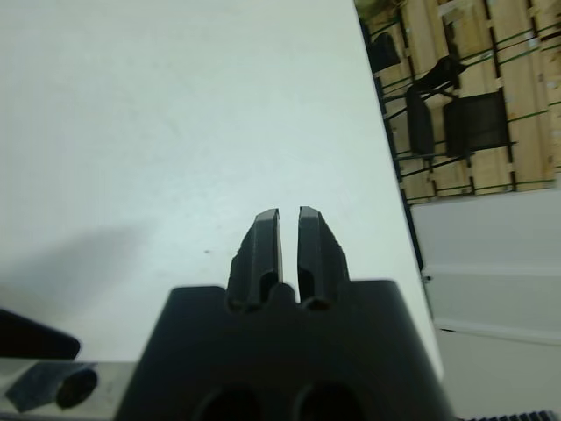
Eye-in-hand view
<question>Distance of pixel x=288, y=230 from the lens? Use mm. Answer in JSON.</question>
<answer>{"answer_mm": 262}</answer>
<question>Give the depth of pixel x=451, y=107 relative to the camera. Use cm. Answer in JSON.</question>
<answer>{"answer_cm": 192.5}</answer>
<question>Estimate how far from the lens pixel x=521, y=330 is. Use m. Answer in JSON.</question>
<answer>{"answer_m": 2.053}</answer>
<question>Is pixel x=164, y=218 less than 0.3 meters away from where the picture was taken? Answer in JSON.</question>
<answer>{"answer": true}</answer>
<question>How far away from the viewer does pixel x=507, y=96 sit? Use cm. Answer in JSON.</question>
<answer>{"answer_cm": 188.7}</answer>
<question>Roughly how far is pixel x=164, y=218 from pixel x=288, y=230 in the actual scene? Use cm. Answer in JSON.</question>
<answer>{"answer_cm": 12.1}</answer>
